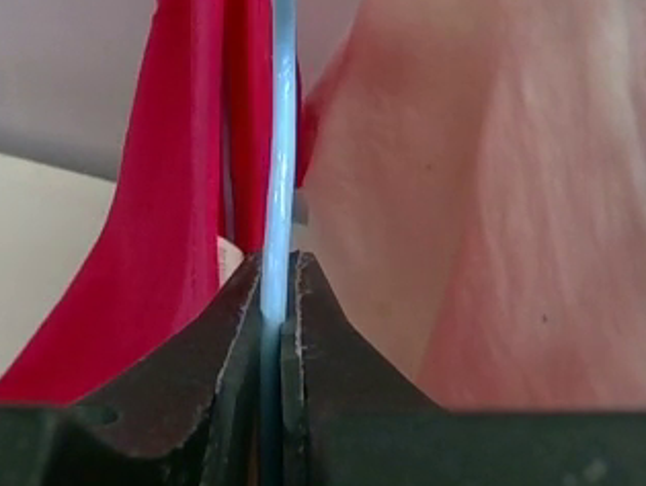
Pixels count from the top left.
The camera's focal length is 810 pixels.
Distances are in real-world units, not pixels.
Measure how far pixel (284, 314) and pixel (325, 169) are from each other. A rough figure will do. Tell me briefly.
Straight line: 362 mm.
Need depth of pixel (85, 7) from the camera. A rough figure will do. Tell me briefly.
Somewhere near 500 mm.
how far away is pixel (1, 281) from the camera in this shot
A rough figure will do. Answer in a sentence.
It's 568 mm away.
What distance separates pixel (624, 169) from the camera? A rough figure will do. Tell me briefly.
Close to 214 mm.
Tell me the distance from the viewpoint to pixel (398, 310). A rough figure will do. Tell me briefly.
Close to 515 mm.
